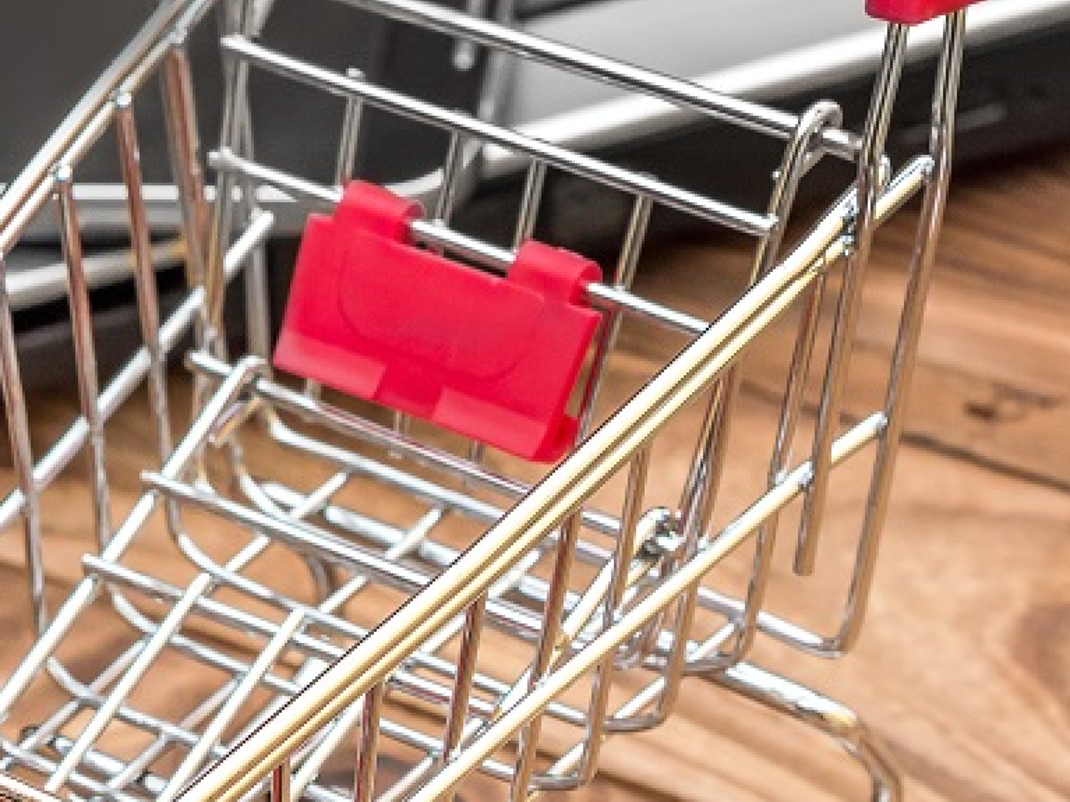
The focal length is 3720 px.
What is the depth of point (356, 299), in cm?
36.2
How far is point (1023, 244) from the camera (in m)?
0.435
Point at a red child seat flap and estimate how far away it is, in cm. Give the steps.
Location: (441, 327)
Edge pixels: (293, 271), (576, 382)
Apparent size = √((576 − 293)² + (382 − 271)²) = 304 px
Actual size ≈ 2.9 cm
Distance = focal length × actual size ÷ apparent size = 3720 × 2.9 ÷ 304 = 35.5 cm
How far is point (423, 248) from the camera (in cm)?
36.8
